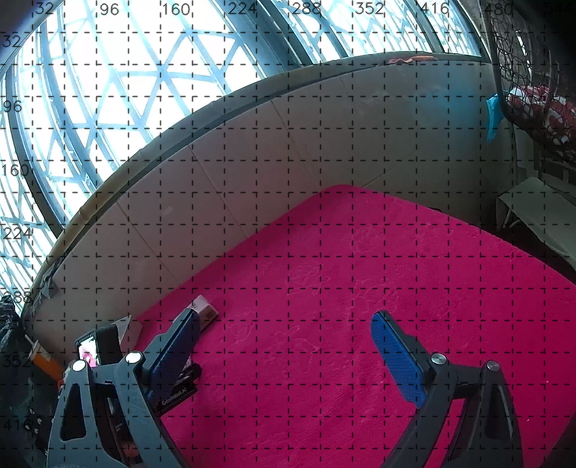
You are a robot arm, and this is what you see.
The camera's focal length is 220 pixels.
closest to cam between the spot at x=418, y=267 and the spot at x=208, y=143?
The spot at x=418, y=267.

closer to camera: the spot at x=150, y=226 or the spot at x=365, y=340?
The spot at x=365, y=340.

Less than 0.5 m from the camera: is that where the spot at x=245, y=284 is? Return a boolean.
True

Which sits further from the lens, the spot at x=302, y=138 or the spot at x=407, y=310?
The spot at x=302, y=138.

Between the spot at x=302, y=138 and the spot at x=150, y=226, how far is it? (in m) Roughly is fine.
0.38 m.

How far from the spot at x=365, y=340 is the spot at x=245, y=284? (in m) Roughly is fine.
0.22 m.

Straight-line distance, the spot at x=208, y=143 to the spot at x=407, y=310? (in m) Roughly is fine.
0.43 m.

